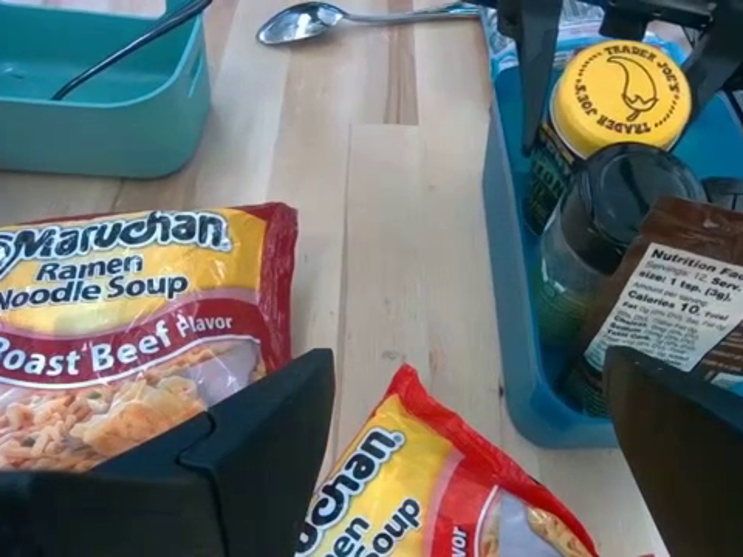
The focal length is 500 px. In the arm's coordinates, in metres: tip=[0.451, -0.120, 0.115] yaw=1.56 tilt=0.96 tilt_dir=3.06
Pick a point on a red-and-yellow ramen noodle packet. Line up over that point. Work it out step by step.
Red-and-yellow ramen noodle packet: pixel (429, 498)
Where the gripper would land: (438, 473)
Error right in the image ≈ -0.003 m
Error up in the image ≈ -0.010 m
Image right, in the arm's axes = (cos(yaw), sin(yaw)) = (cos(1.56), sin(1.56)) = (0.011, 1.000)
Image up, in the arm's axes = (-sin(yaw), cos(yaw)) = (-1.000, 0.011)
Move = error right · image right + error up · image up = -0.003 · (0.011, 1.000) + (-0.010) · (-1.000, 0.011) = (0.010, -0.003) m
Goal = tip + move = (0.451, -0.120) + (0.010, -0.003) = (0.461, -0.123) m
Distance to move = √(0.010² + (-0.003)²) = 0.010 m
Lined up before the move (within 0.02 m)? 0.010 < 0.02, so yes
